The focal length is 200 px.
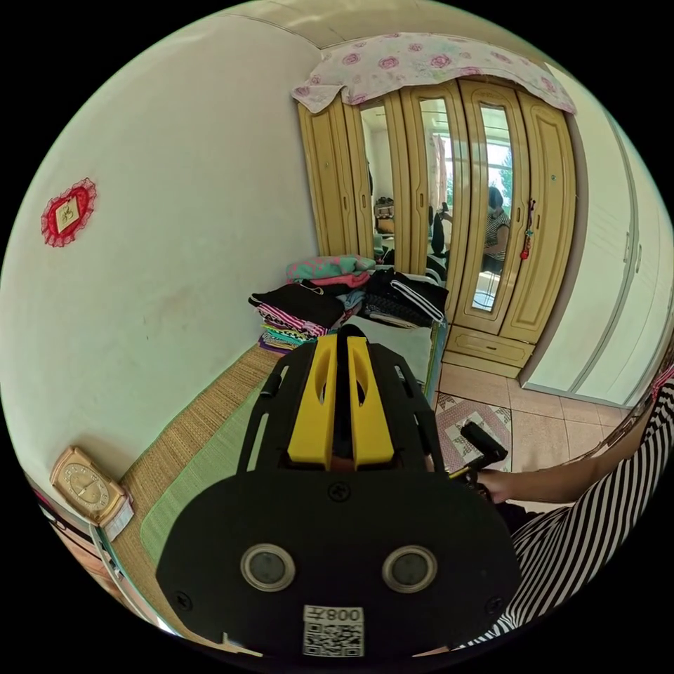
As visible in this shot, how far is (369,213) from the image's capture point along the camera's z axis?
1226 millimetres

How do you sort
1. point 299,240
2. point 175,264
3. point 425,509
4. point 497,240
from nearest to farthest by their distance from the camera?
point 425,509
point 175,264
point 497,240
point 299,240

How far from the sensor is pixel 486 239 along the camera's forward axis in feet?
3.314

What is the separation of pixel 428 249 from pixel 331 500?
1.586 metres

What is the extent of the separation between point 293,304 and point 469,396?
1.482m

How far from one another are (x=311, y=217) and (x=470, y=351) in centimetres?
174.2

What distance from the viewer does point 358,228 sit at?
1.323m

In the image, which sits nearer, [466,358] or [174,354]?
[174,354]

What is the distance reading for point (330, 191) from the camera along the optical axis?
1199mm

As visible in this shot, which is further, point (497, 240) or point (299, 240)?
point (299, 240)

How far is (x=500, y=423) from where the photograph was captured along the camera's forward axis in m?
1.103

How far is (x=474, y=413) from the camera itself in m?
1.239

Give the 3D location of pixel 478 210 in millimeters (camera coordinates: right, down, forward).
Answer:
(872, -849, 904)

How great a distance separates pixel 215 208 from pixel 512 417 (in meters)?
2.369

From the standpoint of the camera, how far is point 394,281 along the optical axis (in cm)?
116.1

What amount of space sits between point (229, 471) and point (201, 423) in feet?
1.029

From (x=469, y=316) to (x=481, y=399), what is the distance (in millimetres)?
672

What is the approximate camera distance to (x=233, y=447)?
2.183ft

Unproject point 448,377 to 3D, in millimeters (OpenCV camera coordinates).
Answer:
(923, 297, 1543)

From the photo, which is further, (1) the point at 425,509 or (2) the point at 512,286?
(2) the point at 512,286

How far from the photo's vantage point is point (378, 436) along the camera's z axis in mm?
67

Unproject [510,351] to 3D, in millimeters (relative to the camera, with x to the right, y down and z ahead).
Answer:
(1453, 73, 1333)

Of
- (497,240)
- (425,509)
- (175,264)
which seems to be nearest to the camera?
(425,509)
